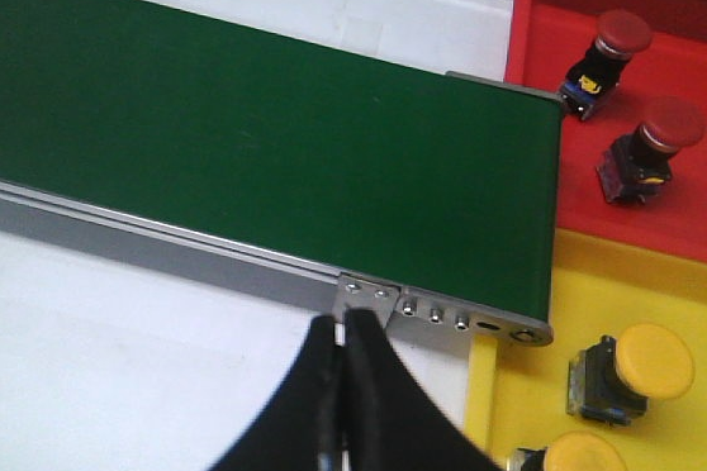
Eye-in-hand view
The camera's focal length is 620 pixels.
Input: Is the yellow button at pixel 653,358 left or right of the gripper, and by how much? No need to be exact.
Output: 0.15 metres right
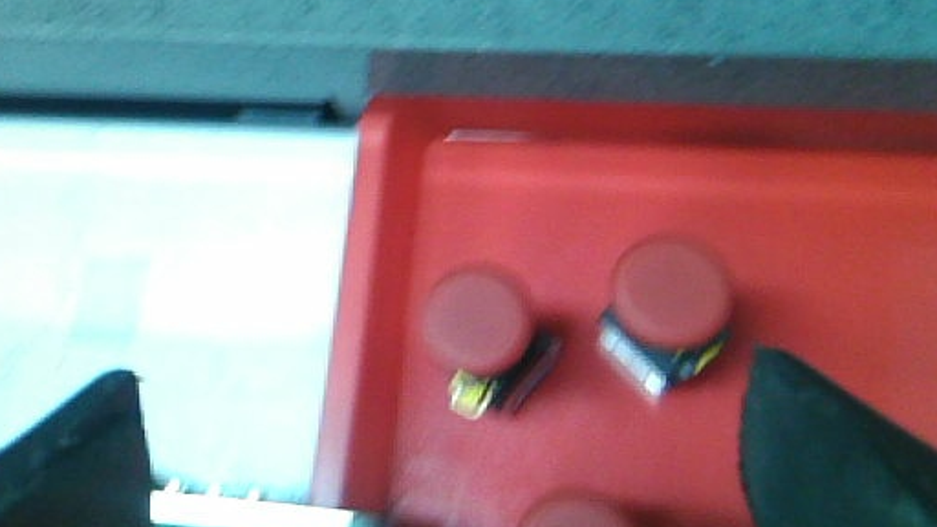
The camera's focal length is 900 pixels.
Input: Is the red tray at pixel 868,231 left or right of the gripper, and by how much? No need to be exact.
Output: 0.16 metres right
